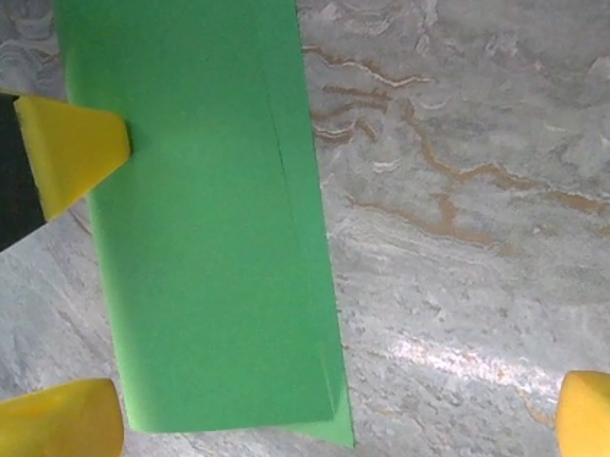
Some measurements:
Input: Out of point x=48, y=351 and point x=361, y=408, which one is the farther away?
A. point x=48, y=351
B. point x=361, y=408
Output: A.
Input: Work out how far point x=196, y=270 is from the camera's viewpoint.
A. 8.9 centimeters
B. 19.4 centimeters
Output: B.
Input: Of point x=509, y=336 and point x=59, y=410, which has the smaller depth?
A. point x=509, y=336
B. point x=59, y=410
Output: B.
